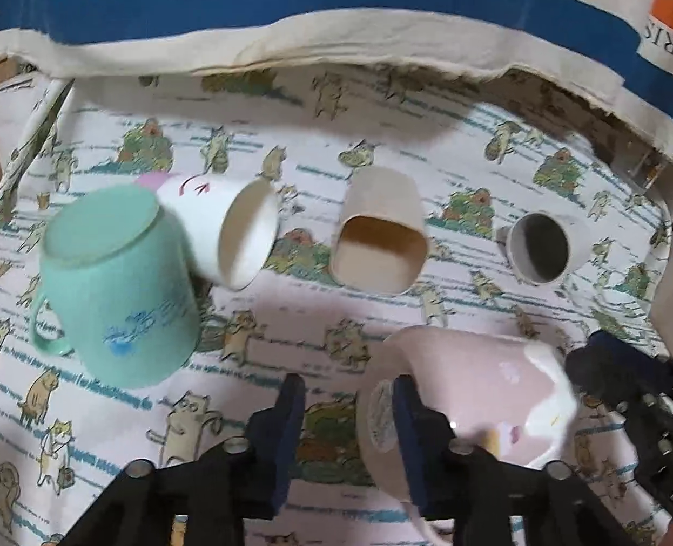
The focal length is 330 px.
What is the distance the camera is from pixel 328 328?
230mm

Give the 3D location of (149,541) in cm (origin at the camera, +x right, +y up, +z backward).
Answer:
(-4.2, -5.7, -4.6)

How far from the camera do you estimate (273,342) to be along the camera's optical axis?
211mm

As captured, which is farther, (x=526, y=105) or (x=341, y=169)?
(x=526, y=105)

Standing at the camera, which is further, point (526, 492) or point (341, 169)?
point (341, 169)

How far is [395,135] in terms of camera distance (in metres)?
0.332

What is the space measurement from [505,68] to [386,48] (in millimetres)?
115

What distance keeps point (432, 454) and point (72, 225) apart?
0.185m

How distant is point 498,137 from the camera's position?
323 millimetres

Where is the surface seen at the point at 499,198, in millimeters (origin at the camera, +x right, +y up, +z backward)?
(201, 96, -372)

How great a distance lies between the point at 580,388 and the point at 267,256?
0.768 feet

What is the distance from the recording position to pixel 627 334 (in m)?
0.322

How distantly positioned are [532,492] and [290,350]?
0.171 m

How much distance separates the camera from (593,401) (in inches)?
8.69

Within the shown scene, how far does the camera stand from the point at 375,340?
231mm

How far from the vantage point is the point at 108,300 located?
0.410 ft

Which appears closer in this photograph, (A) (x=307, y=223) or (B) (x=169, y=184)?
(B) (x=169, y=184)

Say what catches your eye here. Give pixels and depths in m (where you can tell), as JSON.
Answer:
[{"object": "beige square cup", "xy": [380, 234], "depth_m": 0.313}, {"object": "green mug", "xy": [115, 282], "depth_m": 0.125}, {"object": "grey cup", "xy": [539, 250], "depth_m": 0.368}, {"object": "pink cup", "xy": [478, 390], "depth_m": 0.111}, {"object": "white cup", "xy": [229, 234]}]
